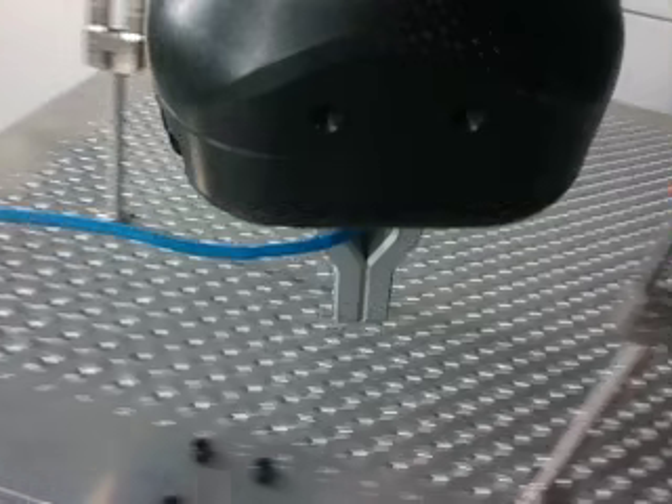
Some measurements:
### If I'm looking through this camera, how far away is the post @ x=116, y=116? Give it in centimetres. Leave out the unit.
37.8

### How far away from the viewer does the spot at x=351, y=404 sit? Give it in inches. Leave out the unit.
13.0

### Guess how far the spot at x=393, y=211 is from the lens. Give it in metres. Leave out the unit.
0.092

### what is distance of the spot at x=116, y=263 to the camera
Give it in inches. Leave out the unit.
15.1

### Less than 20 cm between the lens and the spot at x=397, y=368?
no

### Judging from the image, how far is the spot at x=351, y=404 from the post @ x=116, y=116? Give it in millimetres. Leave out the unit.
217

